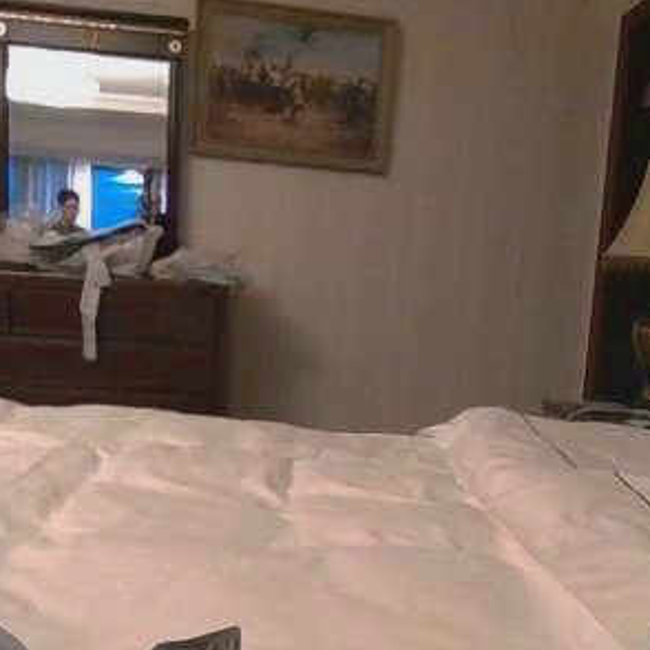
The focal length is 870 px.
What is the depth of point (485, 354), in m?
3.905
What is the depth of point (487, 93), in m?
3.700
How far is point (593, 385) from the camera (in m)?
3.834
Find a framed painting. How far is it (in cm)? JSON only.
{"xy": [297, 85], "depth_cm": 357.6}
